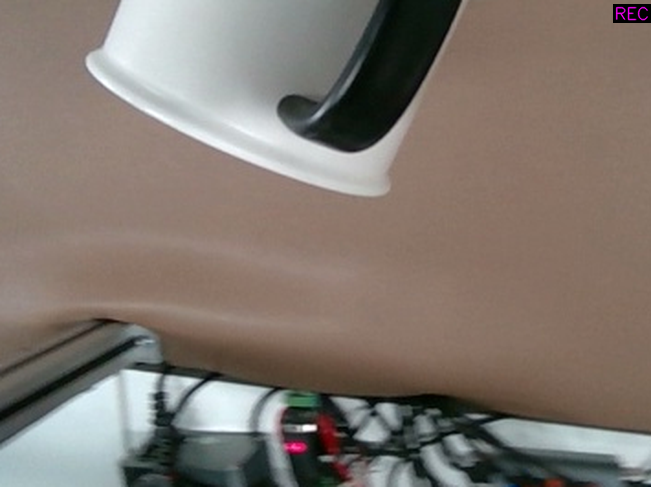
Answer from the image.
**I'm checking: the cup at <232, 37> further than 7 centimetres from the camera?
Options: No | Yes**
Yes

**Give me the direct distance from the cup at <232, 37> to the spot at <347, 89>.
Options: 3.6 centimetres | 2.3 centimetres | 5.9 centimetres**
3.6 centimetres

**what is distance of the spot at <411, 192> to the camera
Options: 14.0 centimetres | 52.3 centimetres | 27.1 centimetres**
52.3 centimetres

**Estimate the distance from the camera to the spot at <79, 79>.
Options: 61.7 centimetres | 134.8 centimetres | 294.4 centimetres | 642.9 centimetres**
61.7 centimetres

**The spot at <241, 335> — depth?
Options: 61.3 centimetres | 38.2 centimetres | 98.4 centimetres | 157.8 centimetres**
61.3 centimetres

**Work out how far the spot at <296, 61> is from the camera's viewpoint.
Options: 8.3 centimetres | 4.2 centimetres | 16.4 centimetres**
16.4 centimetres

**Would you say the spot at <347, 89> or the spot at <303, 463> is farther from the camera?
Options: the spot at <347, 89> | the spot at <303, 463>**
the spot at <303, 463>

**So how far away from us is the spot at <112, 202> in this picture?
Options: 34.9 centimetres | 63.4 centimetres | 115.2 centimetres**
63.4 centimetres

